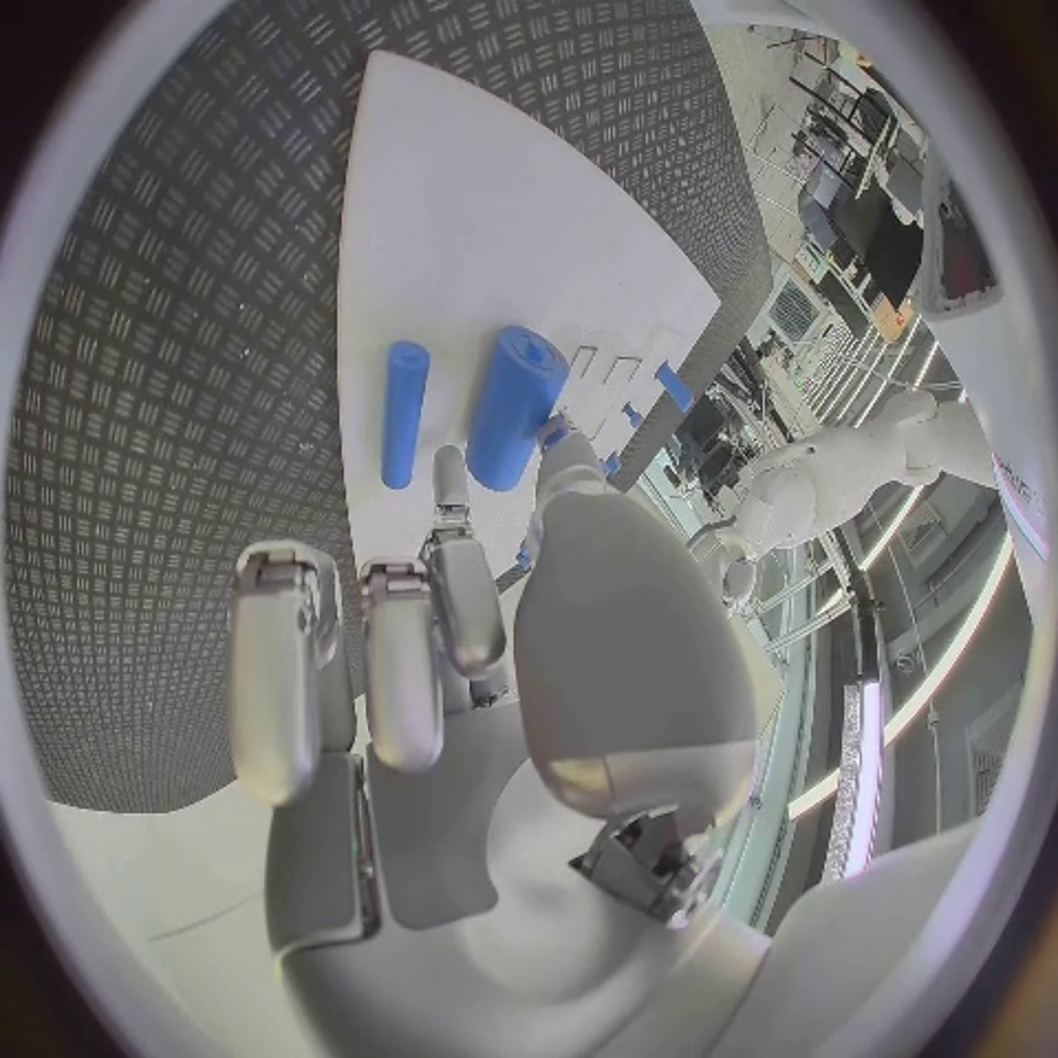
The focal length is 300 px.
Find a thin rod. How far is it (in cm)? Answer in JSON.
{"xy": [402, 413], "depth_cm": 9.5}
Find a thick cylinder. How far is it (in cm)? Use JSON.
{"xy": [512, 404], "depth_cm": 12.0}
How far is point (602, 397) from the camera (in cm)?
19.7
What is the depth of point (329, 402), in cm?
9.2
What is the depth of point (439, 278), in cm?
8.5
